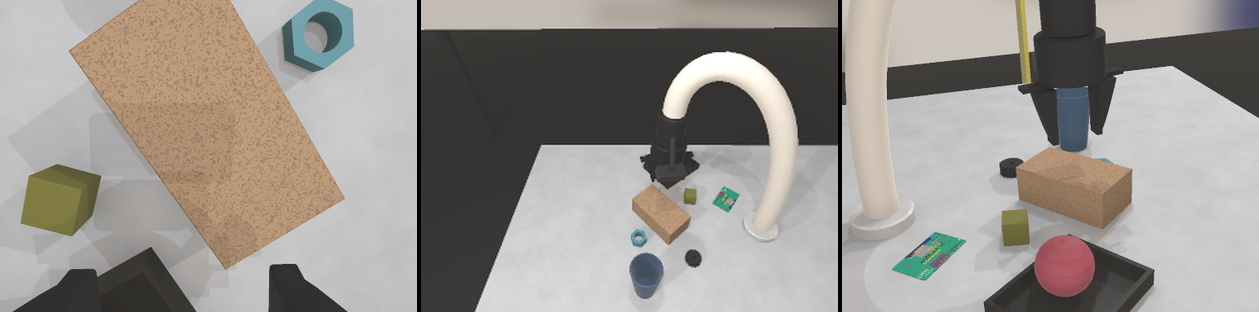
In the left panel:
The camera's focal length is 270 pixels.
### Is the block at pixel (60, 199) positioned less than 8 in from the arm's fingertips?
yes

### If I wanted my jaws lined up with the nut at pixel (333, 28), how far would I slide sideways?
It's 9.0 cm to the right.

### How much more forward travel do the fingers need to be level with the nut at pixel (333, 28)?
Around 11.7 cm forward.

